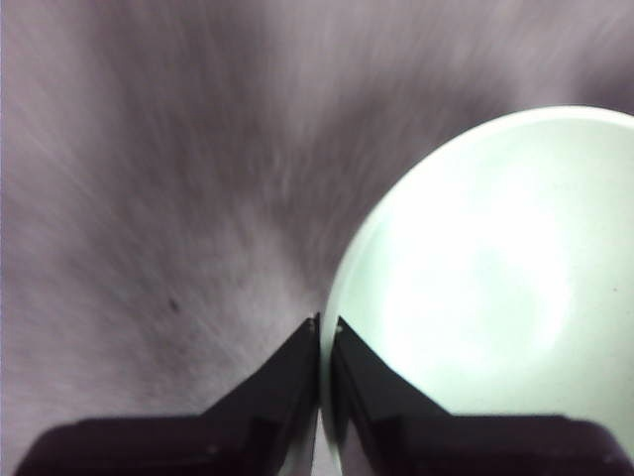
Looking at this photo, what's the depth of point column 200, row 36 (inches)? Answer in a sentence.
From the lens, point column 200, row 36 is about 7.8 inches away.
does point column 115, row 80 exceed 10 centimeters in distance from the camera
yes
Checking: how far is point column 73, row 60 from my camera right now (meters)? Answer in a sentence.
The distance from the camera to point column 73, row 60 is 0.186 meters.
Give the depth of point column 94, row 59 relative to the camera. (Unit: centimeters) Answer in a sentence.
From the viewpoint of this photo, point column 94, row 59 is 18.8 centimeters away.
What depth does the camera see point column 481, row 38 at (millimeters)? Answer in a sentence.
The distance between the lens and point column 481, row 38 is 227 millimeters.
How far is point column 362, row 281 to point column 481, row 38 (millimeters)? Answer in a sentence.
The actual distance between point column 362, row 281 and point column 481, row 38 is close to 156 millimeters.
